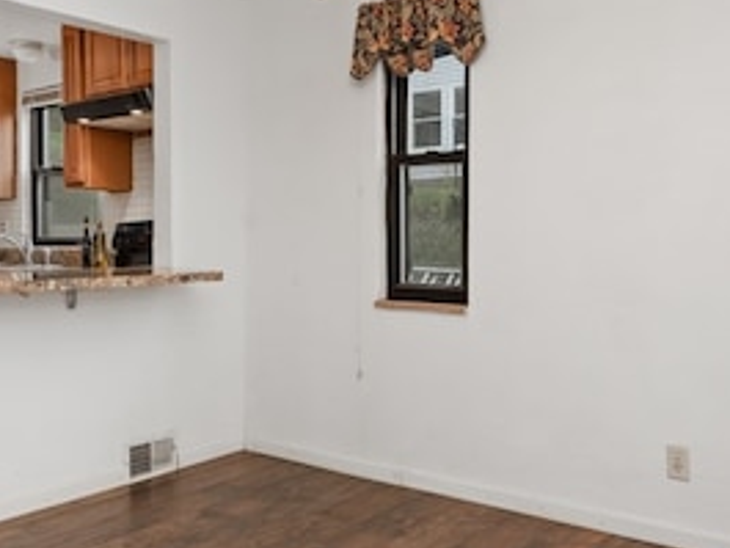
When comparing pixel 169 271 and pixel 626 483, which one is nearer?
pixel 626 483

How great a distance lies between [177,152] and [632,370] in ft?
7.84

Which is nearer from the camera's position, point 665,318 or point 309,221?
point 665,318

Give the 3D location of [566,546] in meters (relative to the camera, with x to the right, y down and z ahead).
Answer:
(0.76, 1.04, 3.30)

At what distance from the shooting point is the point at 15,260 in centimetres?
605

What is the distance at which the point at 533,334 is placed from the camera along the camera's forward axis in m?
3.63

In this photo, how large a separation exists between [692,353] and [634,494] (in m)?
0.61

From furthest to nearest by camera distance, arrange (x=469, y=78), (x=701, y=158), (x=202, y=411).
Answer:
(x=202, y=411), (x=469, y=78), (x=701, y=158)

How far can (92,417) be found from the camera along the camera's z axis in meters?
3.90

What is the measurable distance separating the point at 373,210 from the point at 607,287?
4.00 feet

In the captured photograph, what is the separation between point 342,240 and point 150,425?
4.35 ft

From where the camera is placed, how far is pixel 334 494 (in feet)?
12.9

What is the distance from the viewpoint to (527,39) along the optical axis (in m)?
3.58

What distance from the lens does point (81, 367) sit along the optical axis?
3.86 meters

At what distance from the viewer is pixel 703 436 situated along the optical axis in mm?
3238

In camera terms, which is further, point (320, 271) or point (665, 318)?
point (320, 271)

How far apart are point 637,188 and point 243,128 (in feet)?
7.16

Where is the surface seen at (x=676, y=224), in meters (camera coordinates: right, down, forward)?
(1.18, -0.19, 3.25)

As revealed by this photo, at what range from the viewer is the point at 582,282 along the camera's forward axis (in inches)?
137

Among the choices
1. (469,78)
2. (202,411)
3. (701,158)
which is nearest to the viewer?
(701,158)

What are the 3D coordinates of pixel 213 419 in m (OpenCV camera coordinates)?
(-0.82, 0.78, 4.51)

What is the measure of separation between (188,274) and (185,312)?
20.5 inches

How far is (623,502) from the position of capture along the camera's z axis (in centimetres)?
343
